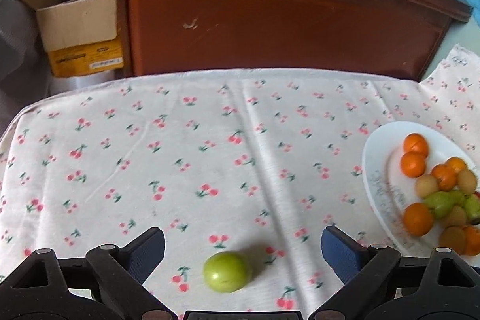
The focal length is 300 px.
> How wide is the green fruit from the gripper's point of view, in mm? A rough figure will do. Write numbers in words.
Thirty-four millimetres.
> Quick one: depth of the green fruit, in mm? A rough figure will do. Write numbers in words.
One hundred eighty-one millimetres.
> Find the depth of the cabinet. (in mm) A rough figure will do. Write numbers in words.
Two hundred ninety-one millimetres.
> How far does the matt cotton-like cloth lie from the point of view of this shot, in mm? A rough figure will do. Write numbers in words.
Two hundred seventy-seven millimetres.
